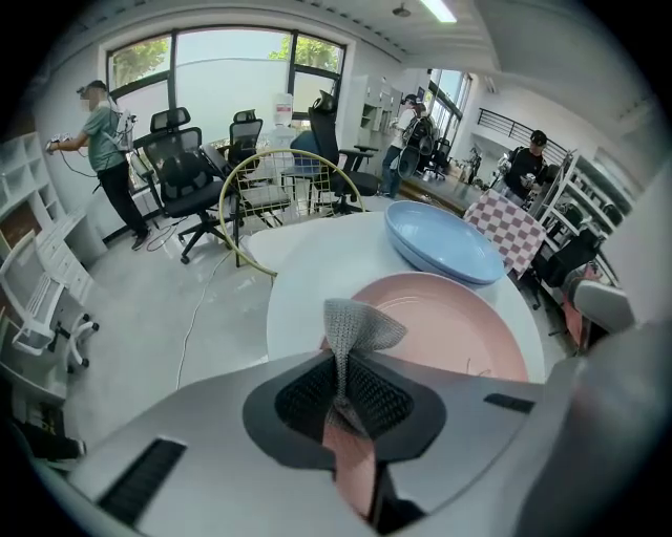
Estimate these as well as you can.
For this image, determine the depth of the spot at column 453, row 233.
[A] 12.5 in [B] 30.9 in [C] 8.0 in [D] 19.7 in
[A] 12.5 in
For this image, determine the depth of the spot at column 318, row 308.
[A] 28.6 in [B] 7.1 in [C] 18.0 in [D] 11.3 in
[B] 7.1 in
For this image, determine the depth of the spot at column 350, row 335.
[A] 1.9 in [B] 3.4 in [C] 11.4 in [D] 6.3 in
[B] 3.4 in
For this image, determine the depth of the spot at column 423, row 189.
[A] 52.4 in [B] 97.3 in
[B] 97.3 in
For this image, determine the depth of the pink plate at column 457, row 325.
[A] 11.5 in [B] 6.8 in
[B] 6.8 in
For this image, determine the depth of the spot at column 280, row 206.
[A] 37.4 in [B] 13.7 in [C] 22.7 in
[A] 37.4 in
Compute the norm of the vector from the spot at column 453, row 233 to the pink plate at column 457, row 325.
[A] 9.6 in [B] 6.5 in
[A] 9.6 in
